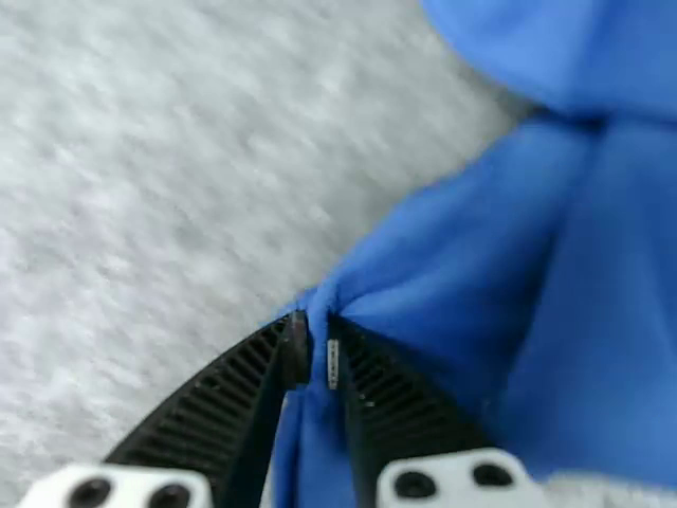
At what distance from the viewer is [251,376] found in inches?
4.06

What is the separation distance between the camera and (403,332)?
0.126 metres

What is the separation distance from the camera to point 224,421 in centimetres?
8.9

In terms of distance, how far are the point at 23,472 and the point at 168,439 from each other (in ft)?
0.369

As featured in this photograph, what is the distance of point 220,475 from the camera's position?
0.078 meters

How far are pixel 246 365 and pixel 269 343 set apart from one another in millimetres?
11

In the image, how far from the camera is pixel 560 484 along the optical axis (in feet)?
0.479

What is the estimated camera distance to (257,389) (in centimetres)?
9.9

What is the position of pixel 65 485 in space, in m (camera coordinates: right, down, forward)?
(-0.039, 0.035, 0.071)

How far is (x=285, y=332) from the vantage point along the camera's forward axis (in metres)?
0.116

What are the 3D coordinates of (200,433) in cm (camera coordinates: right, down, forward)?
(-2.3, 3.3, 8.7)

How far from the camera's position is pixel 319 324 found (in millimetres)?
125

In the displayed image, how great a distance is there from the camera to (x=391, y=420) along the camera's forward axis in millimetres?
89

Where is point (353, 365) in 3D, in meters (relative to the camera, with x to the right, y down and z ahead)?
(0.006, 0.026, 0.107)

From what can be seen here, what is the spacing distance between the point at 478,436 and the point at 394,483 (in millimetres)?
22
